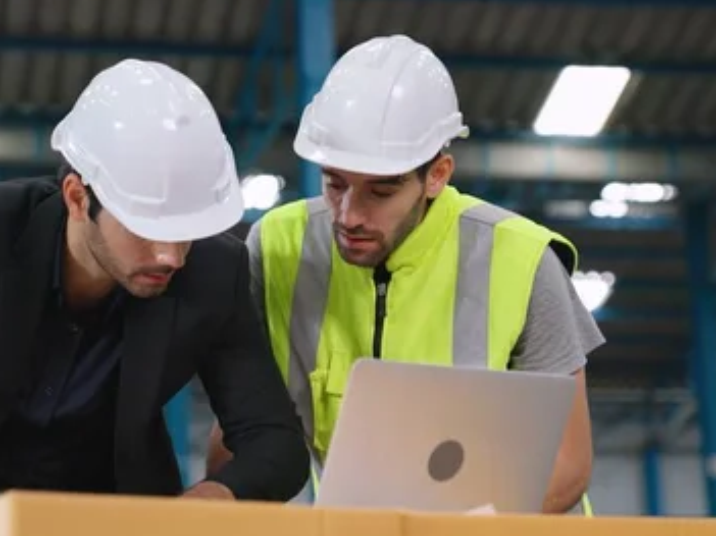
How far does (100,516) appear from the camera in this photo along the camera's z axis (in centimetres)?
160

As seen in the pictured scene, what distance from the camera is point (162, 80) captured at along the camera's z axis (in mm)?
2479

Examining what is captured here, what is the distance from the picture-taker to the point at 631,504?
23.1 metres

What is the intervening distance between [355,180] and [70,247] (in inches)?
23.4

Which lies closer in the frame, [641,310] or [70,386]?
[70,386]

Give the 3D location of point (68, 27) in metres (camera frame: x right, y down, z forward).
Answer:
(-2.47, -2.05, 13.15)

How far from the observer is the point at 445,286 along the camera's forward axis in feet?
10.3

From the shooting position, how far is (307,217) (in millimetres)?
3272

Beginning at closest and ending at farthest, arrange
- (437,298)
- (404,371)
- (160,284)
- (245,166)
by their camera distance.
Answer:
(404,371), (160,284), (437,298), (245,166)

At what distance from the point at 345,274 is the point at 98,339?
602mm

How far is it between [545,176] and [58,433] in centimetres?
1230

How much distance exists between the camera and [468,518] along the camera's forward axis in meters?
1.86

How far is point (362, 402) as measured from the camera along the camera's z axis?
2.16 metres

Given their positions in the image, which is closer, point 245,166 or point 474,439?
point 474,439

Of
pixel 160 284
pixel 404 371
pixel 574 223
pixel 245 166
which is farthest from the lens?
pixel 574 223

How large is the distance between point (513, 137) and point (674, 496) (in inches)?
404

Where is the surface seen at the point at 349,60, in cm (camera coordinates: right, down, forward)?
(-2, -42, 311)

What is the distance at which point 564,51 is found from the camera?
545 inches

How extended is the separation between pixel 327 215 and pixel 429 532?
1.52 metres

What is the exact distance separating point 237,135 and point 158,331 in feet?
38.1

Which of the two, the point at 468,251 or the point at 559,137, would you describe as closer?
the point at 468,251

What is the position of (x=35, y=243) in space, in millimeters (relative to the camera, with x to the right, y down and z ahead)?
(-572, -43, 2736)

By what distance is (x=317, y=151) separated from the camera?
3.05m
